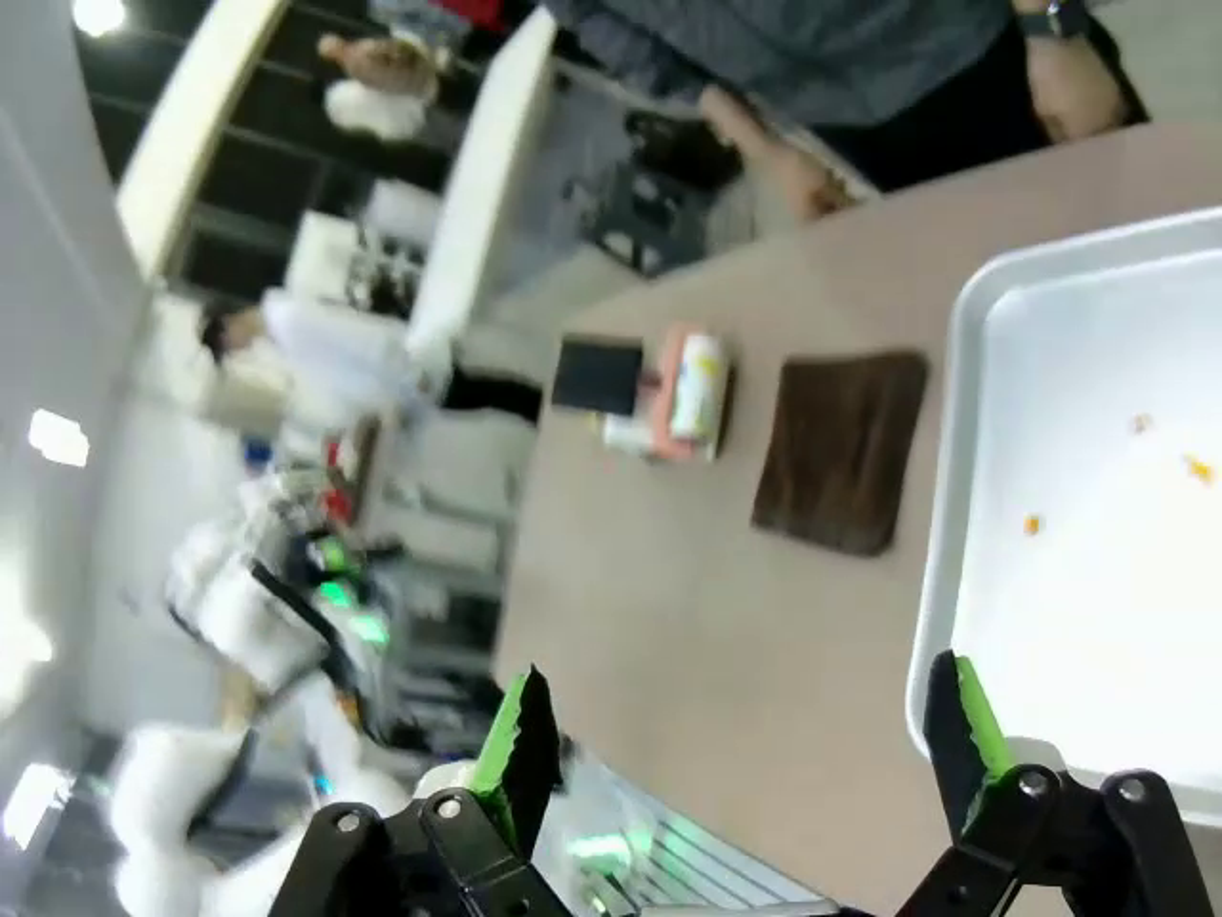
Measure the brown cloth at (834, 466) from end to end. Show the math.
Real size ≈ 15.9 cm
Endpoints: (818, 543), (858, 358)
Size in pixels = √((858 − 818)² + (543 − 358)²) = 189 px
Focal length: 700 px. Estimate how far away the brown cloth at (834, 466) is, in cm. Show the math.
Depth = focal length × real size / size in pixels = 700 × 15.9 / 189 = 58.9 cm
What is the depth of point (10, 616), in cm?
259.4
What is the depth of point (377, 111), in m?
4.219
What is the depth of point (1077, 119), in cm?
45.0
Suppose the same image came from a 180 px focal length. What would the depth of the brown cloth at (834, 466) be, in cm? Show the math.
Depth = focal length × real size / size in pixels = 180 × 15.9 / 189 = 15.1 cm
